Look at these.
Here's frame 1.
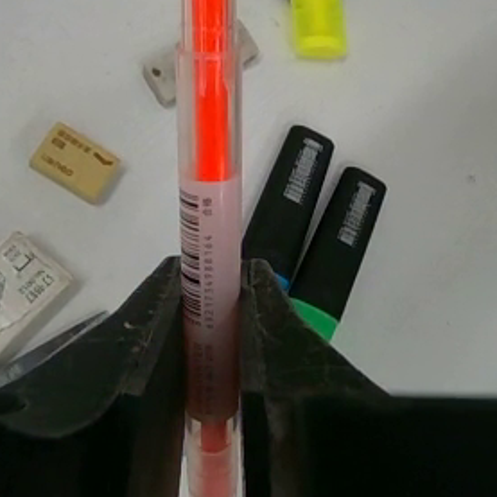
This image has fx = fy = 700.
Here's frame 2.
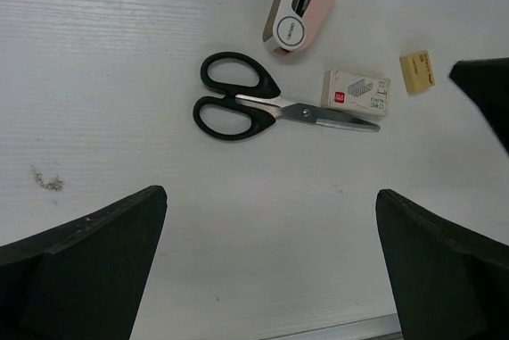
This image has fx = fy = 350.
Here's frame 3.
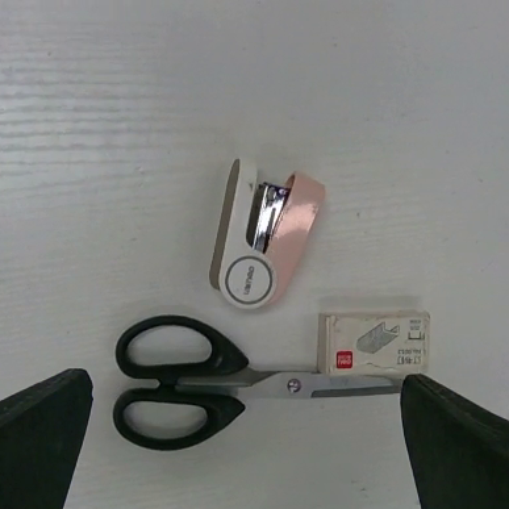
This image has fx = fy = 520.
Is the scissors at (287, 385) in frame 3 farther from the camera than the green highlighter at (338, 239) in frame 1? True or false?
false

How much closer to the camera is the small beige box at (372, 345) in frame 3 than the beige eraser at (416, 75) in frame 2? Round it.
5 centimetres

